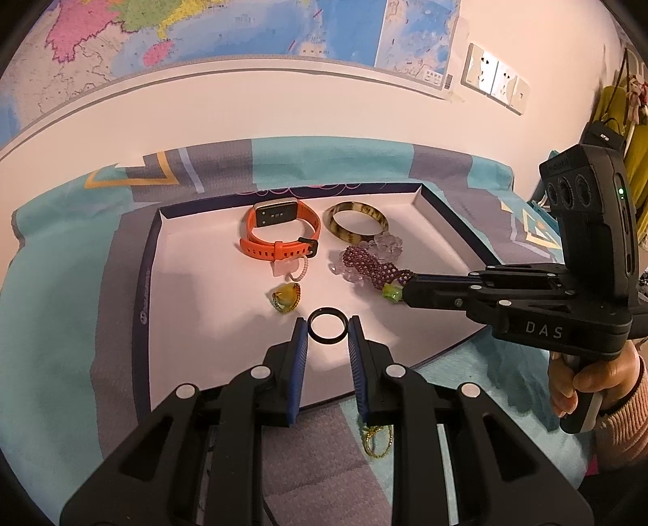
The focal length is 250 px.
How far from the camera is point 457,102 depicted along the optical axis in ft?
1.09

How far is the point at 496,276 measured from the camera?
14.5cm

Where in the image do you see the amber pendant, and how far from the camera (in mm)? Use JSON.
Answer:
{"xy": [286, 298], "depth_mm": 169}

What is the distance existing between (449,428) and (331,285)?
142mm

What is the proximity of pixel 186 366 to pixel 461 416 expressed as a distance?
14.9 cm

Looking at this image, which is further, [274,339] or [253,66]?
[253,66]

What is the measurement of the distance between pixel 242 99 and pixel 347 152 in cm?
16.1

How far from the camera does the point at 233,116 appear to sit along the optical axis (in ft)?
0.84

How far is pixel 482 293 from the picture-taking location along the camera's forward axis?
11.7 centimetres

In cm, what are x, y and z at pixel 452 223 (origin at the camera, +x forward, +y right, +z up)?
(25.2, 14.3, 4.3)

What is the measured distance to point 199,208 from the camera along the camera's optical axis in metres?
0.21

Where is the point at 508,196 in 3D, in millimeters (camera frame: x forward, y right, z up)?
(419, 395, 140)

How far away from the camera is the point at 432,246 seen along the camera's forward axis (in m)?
0.25

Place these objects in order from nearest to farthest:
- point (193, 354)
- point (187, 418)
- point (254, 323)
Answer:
1. point (187, 418)
2. point (193, 354)
3. point (254, 323)

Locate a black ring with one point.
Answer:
(327, 326)

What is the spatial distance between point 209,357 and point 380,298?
0.437ft

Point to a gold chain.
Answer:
(377,439)

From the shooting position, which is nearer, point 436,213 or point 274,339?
point 274,339

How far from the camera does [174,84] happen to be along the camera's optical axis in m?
0.19

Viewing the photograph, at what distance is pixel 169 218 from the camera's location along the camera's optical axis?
19.7 cm
